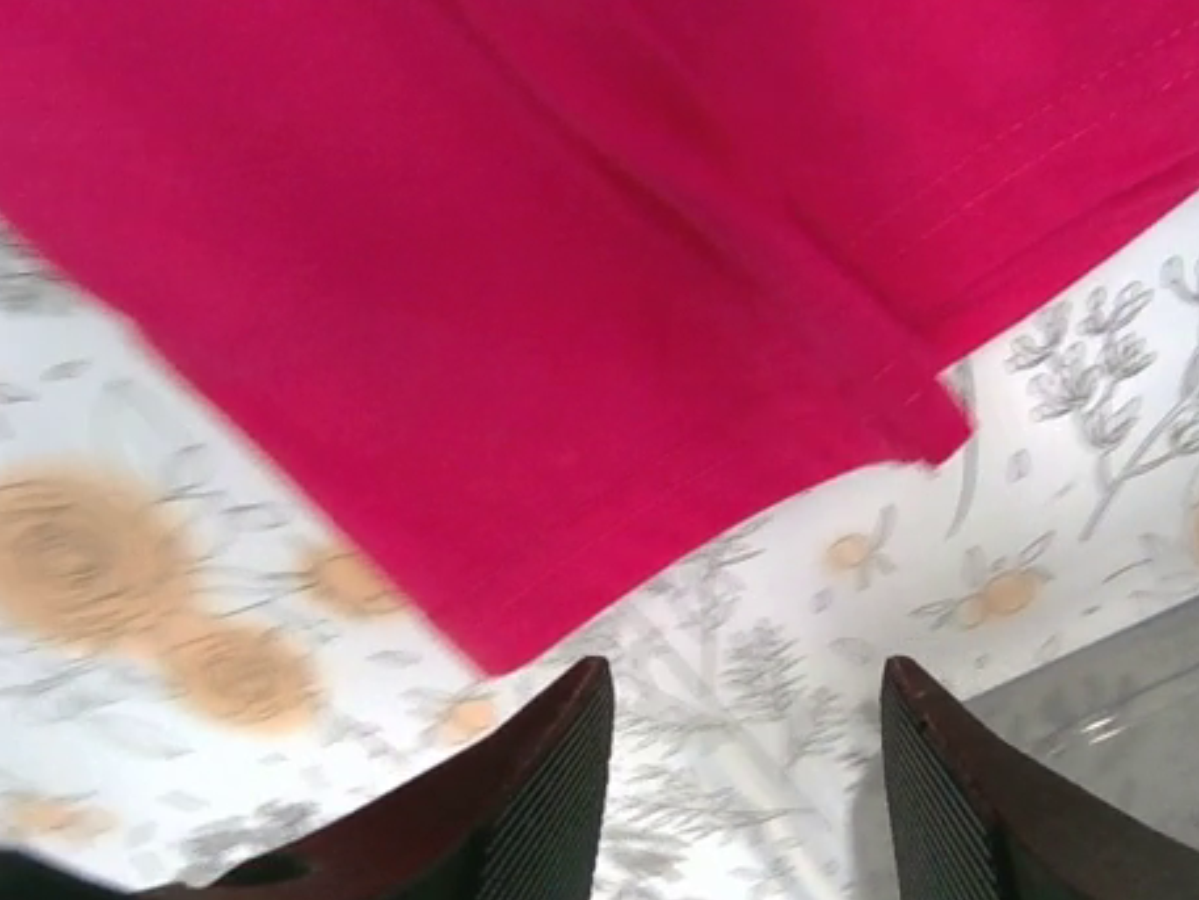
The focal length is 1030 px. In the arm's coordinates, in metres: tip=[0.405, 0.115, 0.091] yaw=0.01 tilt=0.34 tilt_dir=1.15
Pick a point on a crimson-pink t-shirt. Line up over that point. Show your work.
Crimson-pink t-shirt: pixel (575, 229)
Going straight down, the gripper lands at: (697, 454)
Gap right in the image ≈ -0.021 m
Gap up in the image ≈ 0.046 m
Image right, in the arm's axes = (cos(yaw), sin(yaw)) = (cos(0.01), sin(0.01)) = (1.000, 0.010)
Image up, in the arm's axes = (-sin(yaw), cos(yaw)) = (-0.010, 1.000)
Move = gap right × image right + gap up × image up = -0.021 × (1.000, 0.010) + 0.046 × (-0.010, 1.000) = (-0.021, 0.046) m
New position = tip + move = (0.405, 0.115) + (-0.021, 0.046) = (0.384, 0.161) m
Length of the move = √((-0.021)² + 0.046²) = 0.051 m
Lined up to begin with (within 0.02 m)? 0.051 ≥ 0.02, so no
